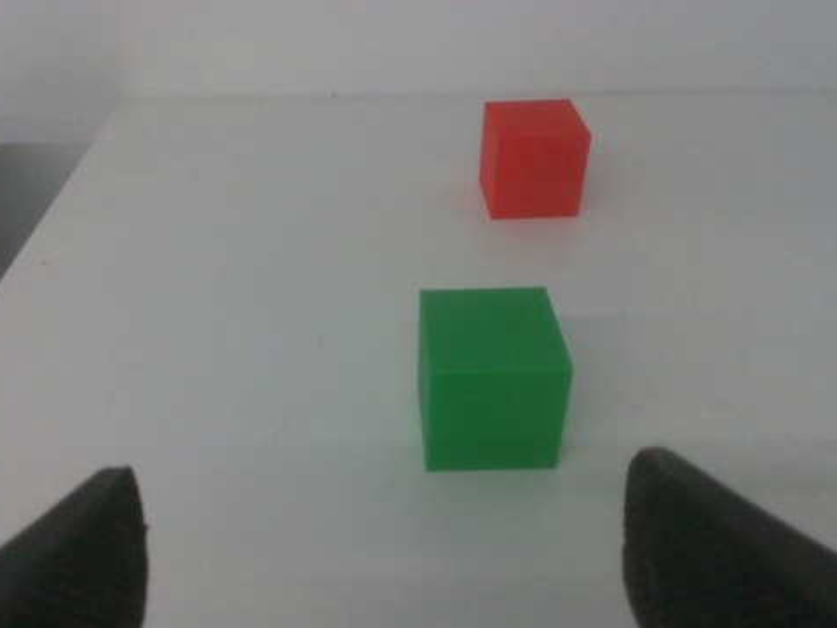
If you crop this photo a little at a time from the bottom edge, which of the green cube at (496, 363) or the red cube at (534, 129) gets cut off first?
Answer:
The green cube
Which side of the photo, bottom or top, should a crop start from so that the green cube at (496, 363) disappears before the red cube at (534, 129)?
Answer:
Bottom
